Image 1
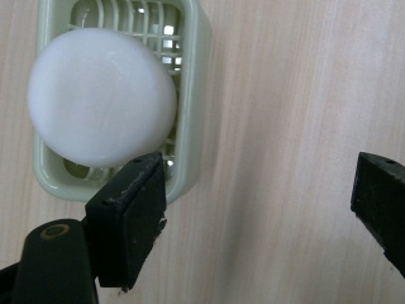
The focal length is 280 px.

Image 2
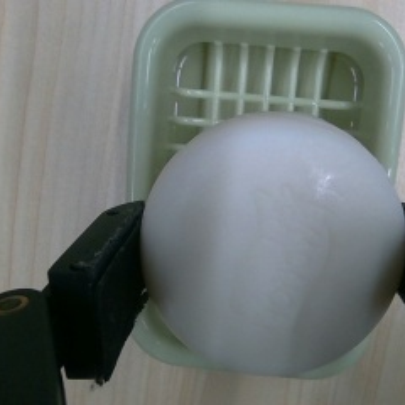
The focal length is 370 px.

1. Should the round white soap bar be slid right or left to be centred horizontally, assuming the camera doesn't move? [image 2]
left
